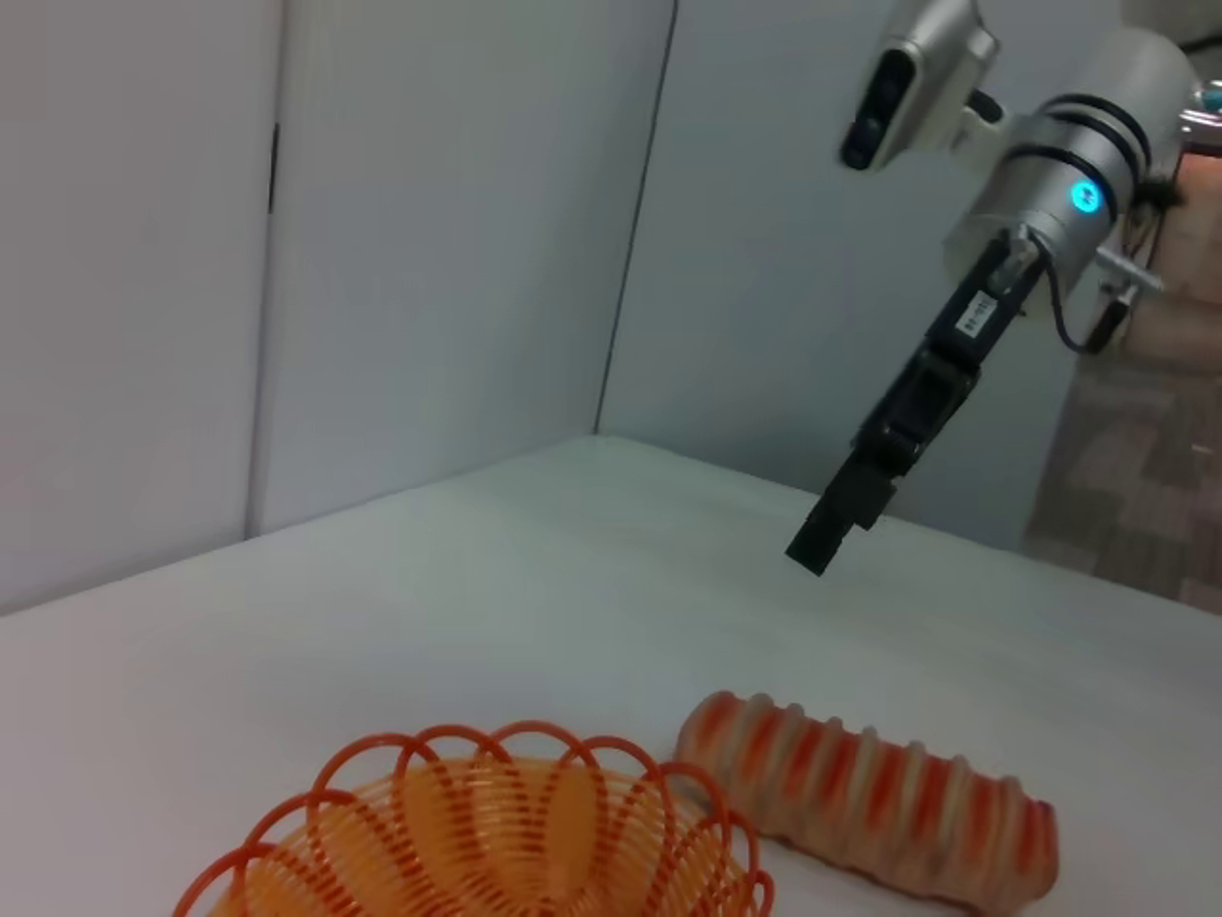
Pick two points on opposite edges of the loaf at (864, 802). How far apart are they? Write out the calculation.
Physical span ≈ 13.2 cm
Edge pixels: (679, 743), (1057, 864)
Span in pixels = √((1057 − 679)² + (864 − 743)²) = 397 px
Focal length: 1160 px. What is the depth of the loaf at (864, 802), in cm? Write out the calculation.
Depth = focal length × physical span / span in pixels = 1160 × 13.2 / 397 = 38.6 cm
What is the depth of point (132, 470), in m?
0.532
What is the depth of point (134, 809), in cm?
38.0
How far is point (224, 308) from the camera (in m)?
0.552
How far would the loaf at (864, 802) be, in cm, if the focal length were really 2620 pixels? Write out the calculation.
Depth = focal length × physical span / span in pixels = 2620 × 13.2 / 397 = 87.1 cm
